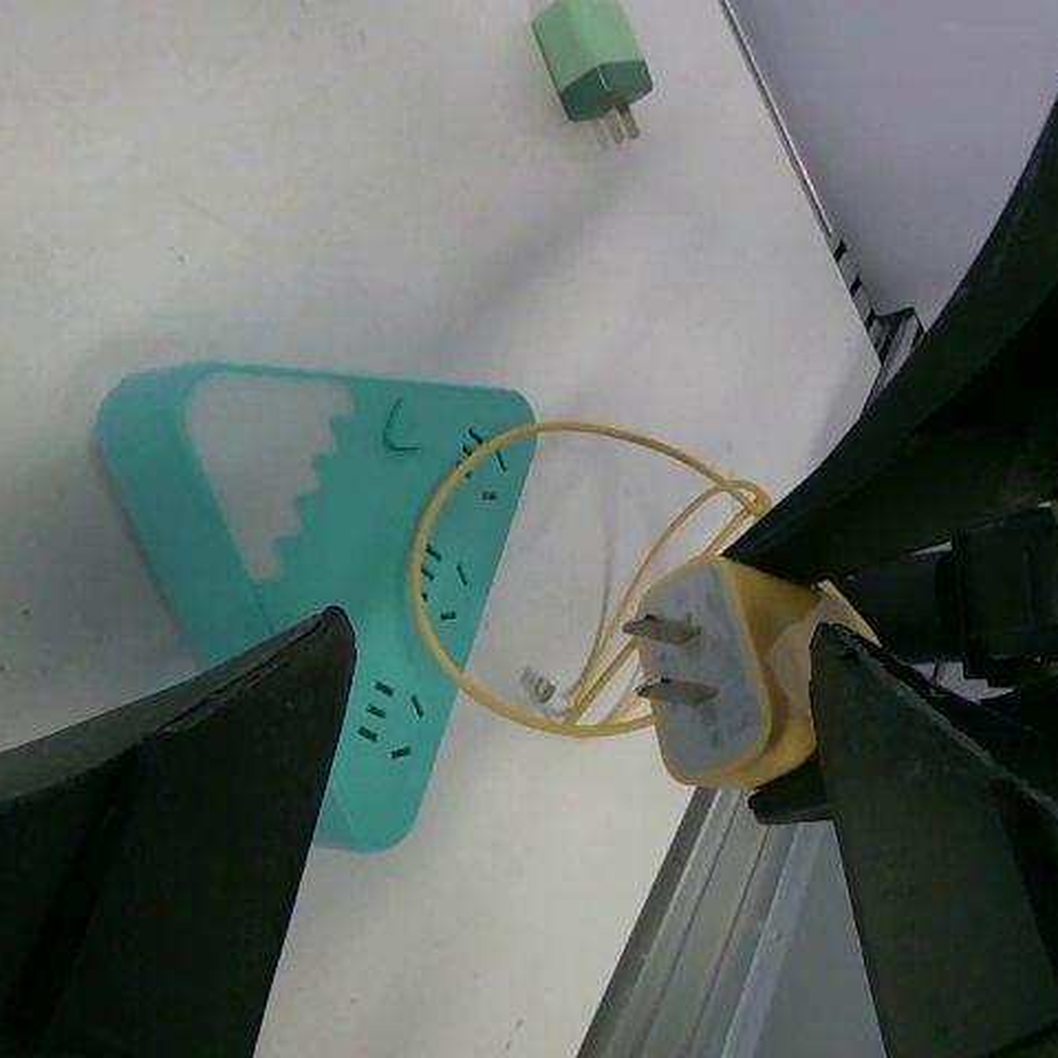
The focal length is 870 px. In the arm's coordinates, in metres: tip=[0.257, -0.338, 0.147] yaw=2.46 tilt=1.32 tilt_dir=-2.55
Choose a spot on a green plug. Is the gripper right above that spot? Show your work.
Green plug: at (594, 58)
Going straight down, the gripper lands at: (226, 691)
Offset right in the image ≈ 0.102 m
Offset up in the image ≈ 0.274 m
Image right, in the arm's axes = (cos(yaw), sin(yaw)) = (cos(2.46), sin(2.46)) = (-0.777, 0.630)
Image up, in the arm's axes = (-sin(yaw), cos(yaw)) = (-0.630, -0.777)
Move = offset right × image right + offset up × image up = 0.102 × (-0.777, 0.630) + 0.274 × (-0.630, -0.777) = (-0.252, -0.149) m
Target = tip + move = (0.257, -0.338) + (-0.252, -0.149) = (0.005, -0.487) m
Distance to move = √((-0.252)² + (-0.149)²) = 0.293 m
Lined up (within 0.02 m)? 0.293 ≥ 0.02, so no
